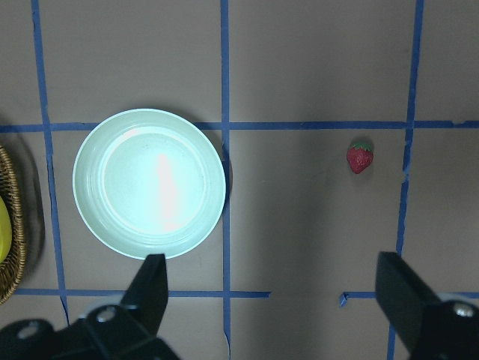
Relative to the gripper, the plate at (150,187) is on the left.
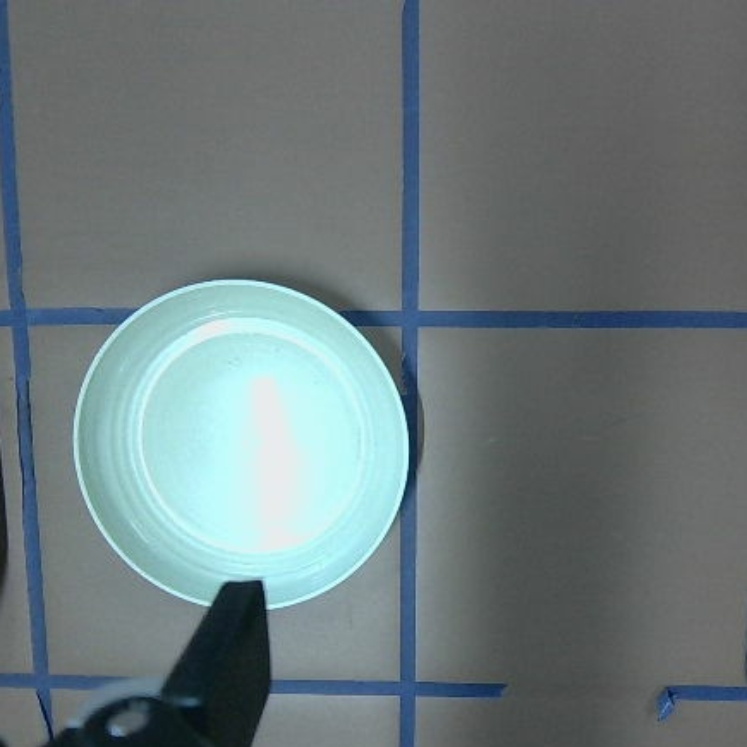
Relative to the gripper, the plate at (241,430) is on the left.
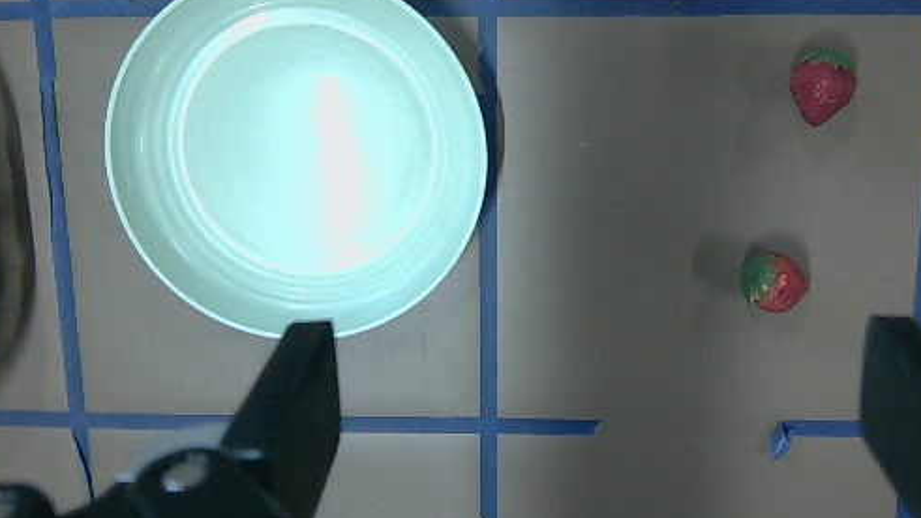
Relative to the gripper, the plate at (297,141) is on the left.
